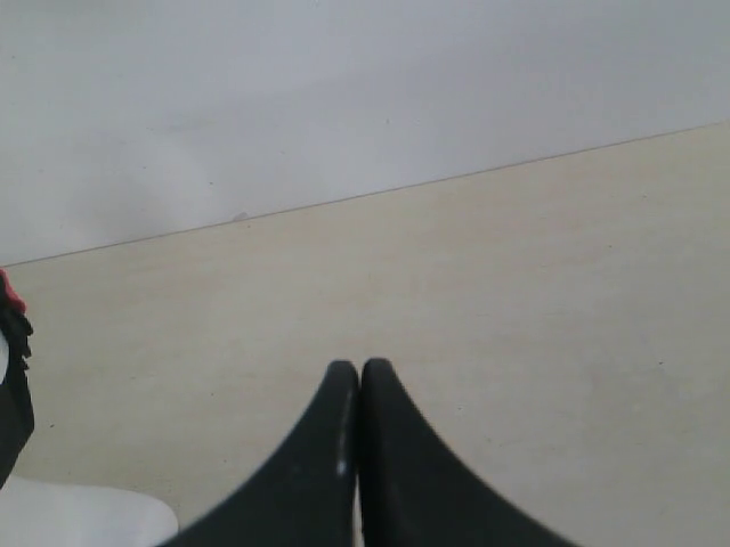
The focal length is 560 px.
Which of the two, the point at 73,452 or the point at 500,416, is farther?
the point at 73,452

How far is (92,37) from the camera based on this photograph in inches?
21.54

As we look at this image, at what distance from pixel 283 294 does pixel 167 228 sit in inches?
8.29

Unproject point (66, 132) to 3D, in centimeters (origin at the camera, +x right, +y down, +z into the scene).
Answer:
(-32.6, -12.7, 62.4)

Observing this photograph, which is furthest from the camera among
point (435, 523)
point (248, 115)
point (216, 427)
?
point (248, 115)

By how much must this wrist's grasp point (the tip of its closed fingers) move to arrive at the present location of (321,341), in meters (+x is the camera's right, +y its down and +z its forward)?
(-0.043, 0.064, 0.458)

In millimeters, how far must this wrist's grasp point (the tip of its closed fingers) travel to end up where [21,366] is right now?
264

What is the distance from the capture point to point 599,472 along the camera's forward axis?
437mm

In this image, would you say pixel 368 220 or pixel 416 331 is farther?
pixel 368 220

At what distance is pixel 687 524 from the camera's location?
1.314ft

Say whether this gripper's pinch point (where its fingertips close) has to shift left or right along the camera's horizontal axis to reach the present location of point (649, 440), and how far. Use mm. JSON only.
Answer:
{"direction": "right", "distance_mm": 224}

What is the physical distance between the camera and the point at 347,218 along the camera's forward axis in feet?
2.279

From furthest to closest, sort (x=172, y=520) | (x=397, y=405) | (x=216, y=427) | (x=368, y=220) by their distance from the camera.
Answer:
(x=368, y=220) > (x=216, y=427) > (x=172, y=520) > (x=397, y=405)

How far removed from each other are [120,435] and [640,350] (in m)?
0.494

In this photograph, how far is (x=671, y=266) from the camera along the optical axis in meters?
0.545

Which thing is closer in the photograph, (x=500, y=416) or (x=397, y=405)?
(x=397, y=405)

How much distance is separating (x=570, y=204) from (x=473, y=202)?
0.106 meters

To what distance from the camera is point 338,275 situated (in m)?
0.634

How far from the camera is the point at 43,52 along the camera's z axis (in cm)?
55.6

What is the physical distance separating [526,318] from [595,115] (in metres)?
0.257

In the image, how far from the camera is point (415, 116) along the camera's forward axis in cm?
62.6

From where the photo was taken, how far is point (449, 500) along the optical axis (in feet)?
0.225

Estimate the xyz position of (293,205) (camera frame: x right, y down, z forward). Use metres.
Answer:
(-0.089, -0.054, 0.717)

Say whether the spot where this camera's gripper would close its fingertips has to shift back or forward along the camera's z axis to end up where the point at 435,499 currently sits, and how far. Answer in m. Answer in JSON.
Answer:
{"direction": "back", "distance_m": 0.051}

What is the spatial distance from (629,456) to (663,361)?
9.2 cm

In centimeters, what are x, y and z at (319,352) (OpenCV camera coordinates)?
(-4.4, 10.6, 56.9)

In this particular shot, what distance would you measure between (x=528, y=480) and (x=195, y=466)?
0.962 feet
